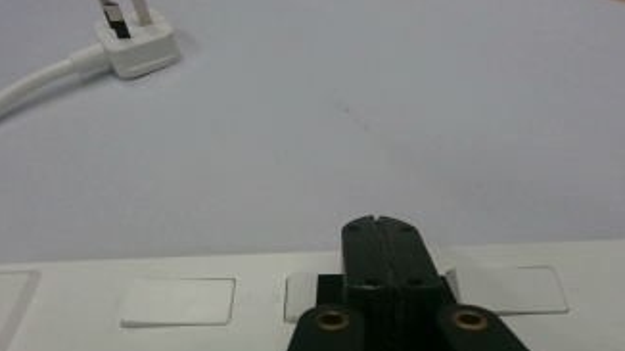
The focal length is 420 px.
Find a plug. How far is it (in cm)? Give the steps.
Pixel: (137, 39)
Opposite edges: (101, 42), (164, 21)
Size in the image = √((164 − 101)² + (42 − 21)²) = 66 px
True size ≈ 3.4 cm
Distance = focal length × true size / size in the image = 420 × 3.4 / 66 = 21.6 cm
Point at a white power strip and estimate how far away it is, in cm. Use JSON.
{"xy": [62, 346], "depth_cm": 10.7}
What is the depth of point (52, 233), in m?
0.160
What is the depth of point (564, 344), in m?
0.101
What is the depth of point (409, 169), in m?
0.171
